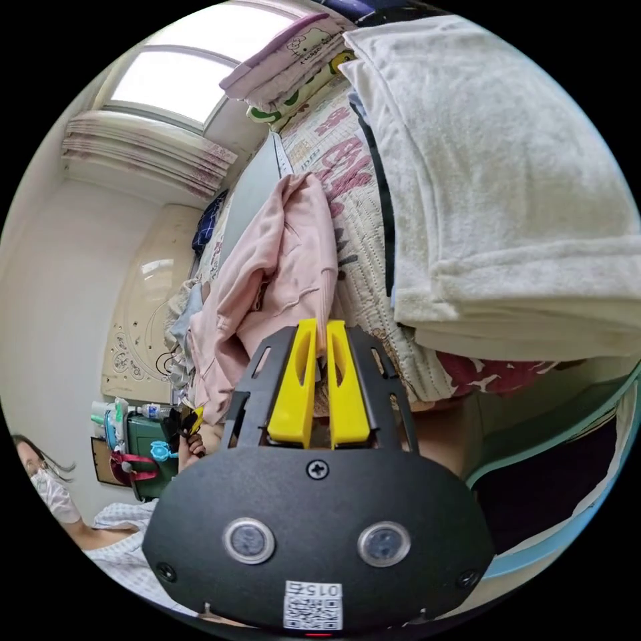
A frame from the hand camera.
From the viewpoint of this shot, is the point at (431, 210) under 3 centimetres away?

no

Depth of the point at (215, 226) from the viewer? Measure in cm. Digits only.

134.6

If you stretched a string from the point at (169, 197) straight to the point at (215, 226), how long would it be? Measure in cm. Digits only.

99.4

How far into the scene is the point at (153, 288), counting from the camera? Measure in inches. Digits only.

48.5

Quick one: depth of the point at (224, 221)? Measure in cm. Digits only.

105.4

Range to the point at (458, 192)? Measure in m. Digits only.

0.067

